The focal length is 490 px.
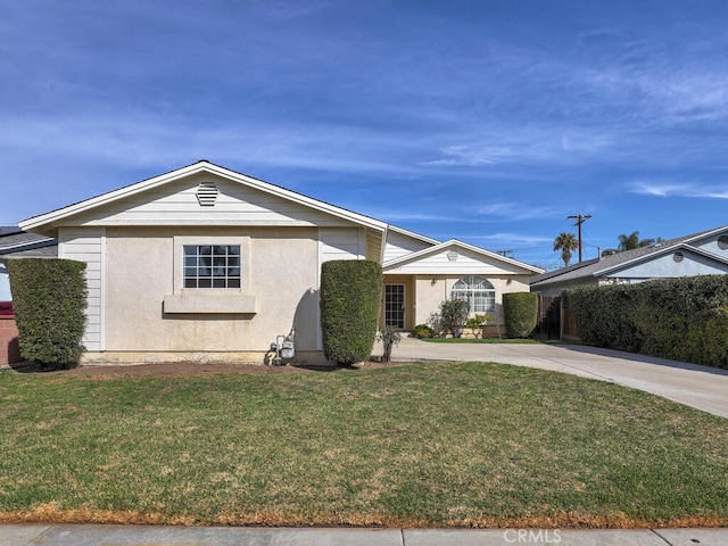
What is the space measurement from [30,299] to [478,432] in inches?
358

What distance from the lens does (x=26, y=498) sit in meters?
4.04

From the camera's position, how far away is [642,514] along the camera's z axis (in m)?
3.82

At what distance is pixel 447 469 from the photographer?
15.4ft

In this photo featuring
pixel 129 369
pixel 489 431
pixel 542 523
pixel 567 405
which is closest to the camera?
pixel 542 523

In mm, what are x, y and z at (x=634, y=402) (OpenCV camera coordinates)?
(4122, 1970, 7543)

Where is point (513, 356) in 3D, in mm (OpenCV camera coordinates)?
(4064, 2271, 13430)

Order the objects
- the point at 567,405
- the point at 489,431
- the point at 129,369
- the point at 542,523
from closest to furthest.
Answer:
the point at 542,523, the point at 489,431, the point at 567,405, the point at 129,369

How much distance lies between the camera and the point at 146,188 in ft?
35.6

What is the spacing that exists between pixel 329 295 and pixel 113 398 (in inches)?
168

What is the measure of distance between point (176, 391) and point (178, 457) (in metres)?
3.38

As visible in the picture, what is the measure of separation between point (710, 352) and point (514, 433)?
8793 millimetres

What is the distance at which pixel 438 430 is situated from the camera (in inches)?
235

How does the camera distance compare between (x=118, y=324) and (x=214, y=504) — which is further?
(x=118, y=324)

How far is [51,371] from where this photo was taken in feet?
34.0

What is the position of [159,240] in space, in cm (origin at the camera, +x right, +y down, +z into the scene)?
(-464, -74, 1123)

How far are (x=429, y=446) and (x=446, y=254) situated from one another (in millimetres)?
16430

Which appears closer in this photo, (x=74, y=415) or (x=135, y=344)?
(x=74, y=415)

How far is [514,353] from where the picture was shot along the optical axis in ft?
47.4

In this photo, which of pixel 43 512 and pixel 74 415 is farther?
pixel 74 415

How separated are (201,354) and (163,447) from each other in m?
6.07

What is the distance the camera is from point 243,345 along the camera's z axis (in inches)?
440

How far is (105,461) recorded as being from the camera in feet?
16.0
